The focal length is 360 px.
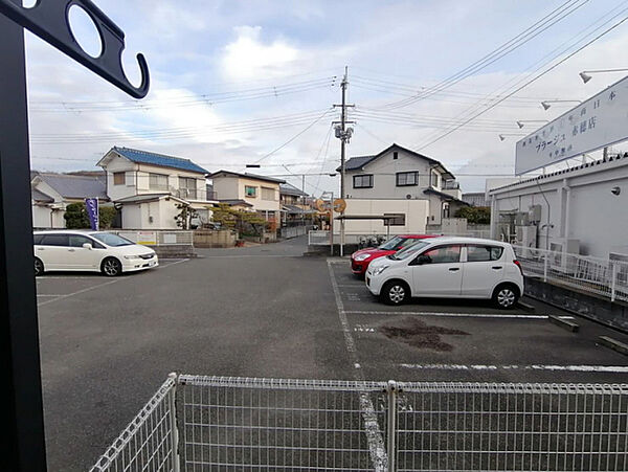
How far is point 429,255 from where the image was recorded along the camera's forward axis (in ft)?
23.4

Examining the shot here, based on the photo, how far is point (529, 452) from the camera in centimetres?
258

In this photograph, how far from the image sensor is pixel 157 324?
5.89 m

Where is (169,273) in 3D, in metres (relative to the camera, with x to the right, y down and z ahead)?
(-4.63, 1.20, 11.35)

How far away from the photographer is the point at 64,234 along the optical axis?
10664 millimetres

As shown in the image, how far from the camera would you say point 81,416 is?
3209 mm

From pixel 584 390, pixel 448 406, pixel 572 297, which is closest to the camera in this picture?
pixel 584 390

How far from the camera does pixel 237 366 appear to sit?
166 inches

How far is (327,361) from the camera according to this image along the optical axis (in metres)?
4.39

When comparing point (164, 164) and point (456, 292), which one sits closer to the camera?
point (456, 292)

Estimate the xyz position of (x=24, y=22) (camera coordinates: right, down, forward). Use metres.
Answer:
(-0.67, -0.49, 0.82)

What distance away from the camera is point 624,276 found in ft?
18.9

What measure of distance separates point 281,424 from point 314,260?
12.3 metres

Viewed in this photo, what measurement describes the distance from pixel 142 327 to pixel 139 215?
19.1 metres

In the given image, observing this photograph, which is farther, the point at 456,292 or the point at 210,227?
the point at 210,227

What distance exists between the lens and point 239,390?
12.0 feet

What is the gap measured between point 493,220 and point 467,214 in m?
16.3

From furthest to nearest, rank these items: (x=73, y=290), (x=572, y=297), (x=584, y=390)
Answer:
(x=73, y=290) → (x=572, y=297) → (x=584, y=390)

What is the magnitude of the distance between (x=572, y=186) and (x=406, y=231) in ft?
34.9

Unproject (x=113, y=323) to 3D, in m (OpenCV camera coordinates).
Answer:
(-3.35, 1.47, 5.95)

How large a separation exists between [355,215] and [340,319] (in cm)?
1304

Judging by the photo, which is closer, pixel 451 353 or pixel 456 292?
pixel 451 353

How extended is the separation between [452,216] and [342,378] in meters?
29.3
